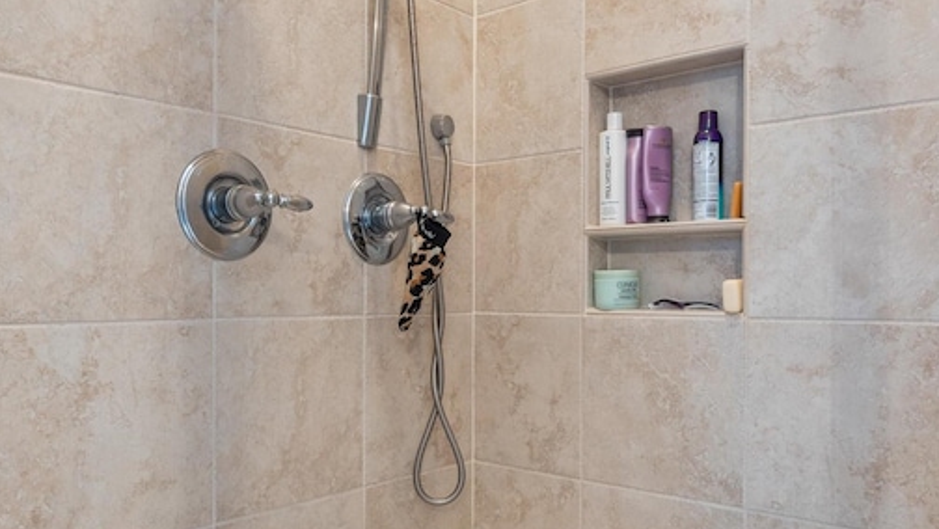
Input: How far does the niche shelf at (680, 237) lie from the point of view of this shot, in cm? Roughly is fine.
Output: 158
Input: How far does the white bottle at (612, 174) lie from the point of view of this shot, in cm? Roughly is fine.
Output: 159
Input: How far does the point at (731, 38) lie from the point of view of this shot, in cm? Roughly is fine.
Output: 143
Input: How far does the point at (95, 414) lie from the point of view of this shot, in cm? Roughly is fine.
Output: 119
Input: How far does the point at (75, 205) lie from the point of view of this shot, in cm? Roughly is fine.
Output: 117
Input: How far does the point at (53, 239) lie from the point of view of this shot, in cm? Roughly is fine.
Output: 115
